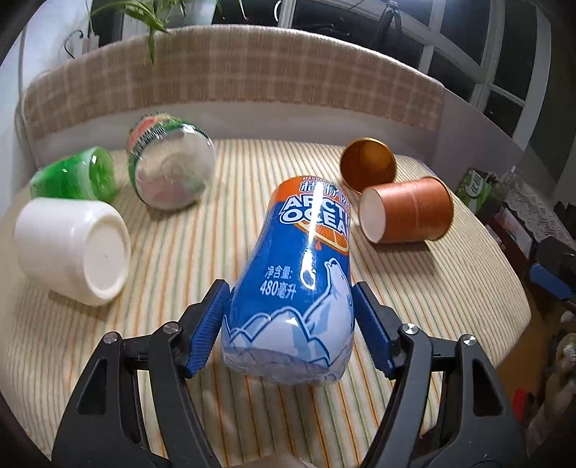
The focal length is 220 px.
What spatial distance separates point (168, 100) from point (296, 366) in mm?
392

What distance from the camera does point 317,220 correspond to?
122 mm

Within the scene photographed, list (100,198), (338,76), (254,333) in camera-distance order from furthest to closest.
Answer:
(338,76) → (100,198) → (254,333)

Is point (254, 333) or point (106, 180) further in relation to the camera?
point (106, 180)

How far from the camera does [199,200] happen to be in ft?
0.705

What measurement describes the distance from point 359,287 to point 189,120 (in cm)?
36.4

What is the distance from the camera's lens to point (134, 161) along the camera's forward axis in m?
0.142

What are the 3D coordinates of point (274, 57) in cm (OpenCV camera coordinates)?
(-2.3, -27.1, 27.2)

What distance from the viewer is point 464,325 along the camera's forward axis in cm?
14.9

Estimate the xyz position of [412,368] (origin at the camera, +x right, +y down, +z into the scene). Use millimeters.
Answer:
(39, 45, 53)

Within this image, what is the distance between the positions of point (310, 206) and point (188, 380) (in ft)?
0.427

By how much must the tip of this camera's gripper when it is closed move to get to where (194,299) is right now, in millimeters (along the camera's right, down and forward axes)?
(-66, 14, 10)

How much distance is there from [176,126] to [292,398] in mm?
211

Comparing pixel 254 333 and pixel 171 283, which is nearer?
pixel 254 333

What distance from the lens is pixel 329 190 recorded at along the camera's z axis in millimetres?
145

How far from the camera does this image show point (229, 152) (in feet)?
0.983

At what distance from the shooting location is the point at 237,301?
91 mm

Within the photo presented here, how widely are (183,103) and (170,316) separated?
0.330 m

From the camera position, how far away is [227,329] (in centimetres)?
8.6

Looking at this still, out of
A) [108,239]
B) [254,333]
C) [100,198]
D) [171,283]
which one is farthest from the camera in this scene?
[100,198]

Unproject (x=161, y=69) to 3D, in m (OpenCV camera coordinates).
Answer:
(-0.200, -0.251, 0.237)

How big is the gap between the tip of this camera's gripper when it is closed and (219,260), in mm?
67

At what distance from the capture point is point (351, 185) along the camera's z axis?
27.7cm

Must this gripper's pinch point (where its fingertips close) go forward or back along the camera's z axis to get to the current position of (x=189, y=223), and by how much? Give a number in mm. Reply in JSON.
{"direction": "forward", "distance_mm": 59}

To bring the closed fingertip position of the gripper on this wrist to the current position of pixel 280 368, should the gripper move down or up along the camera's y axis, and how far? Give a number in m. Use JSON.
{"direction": "down", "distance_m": 0.022}

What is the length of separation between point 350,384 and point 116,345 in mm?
132

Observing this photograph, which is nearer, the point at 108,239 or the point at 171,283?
the point at 108,239
